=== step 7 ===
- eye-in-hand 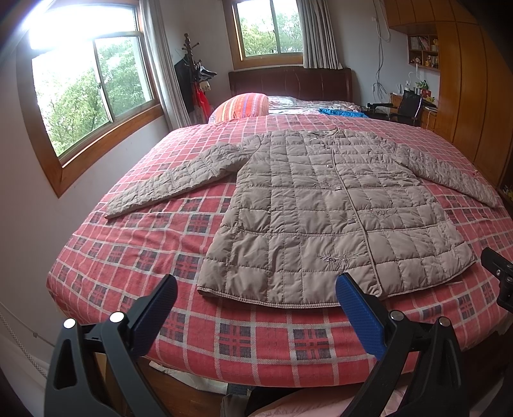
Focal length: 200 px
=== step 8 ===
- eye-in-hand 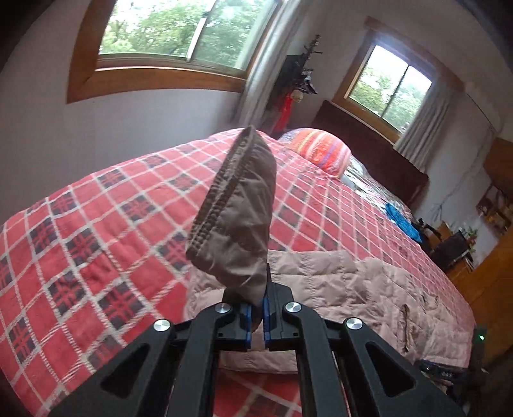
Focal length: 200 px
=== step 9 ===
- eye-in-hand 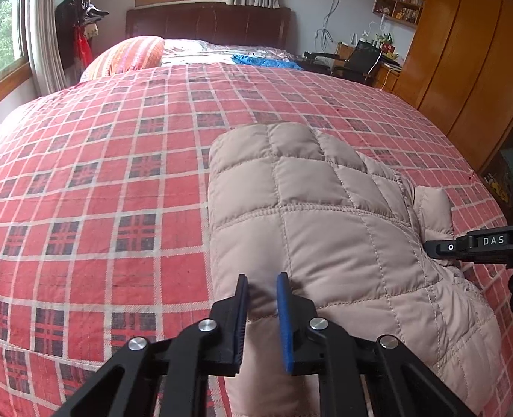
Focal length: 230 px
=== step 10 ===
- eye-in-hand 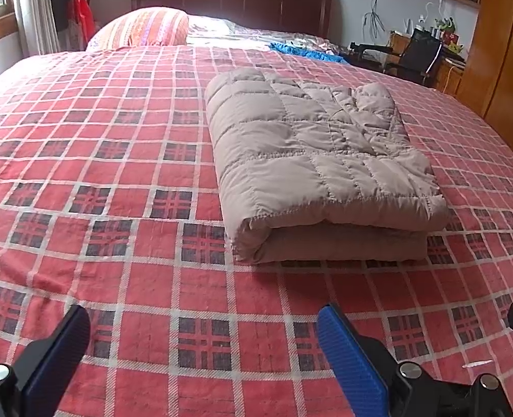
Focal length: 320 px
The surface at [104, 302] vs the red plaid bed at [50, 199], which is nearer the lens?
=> The surface at [104, 302]
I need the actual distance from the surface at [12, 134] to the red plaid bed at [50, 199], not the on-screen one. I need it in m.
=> 0.221 m
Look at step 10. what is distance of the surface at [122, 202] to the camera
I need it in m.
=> 0.316 m
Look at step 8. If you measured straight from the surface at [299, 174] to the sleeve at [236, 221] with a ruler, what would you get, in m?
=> 0.478 m
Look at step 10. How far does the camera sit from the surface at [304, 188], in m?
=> 0.241 m
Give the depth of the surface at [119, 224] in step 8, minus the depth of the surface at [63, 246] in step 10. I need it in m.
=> -0.051 m
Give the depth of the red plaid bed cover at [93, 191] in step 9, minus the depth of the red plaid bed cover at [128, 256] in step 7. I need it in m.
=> -0.088 m
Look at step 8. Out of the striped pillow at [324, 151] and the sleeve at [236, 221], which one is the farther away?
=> The striped pillow
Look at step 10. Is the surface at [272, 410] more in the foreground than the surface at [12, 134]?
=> Yes
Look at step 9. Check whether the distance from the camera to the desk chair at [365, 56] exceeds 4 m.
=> No
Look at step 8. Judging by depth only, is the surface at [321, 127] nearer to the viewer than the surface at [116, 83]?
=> No
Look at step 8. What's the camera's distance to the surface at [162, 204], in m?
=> 0.265 m
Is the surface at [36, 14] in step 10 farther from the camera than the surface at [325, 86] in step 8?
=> No
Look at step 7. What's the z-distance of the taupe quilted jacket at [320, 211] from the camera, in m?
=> 0.312 m
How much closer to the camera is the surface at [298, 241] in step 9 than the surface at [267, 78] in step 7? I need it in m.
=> 2.102 m
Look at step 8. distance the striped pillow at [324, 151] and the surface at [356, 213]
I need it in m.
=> 0.868 m
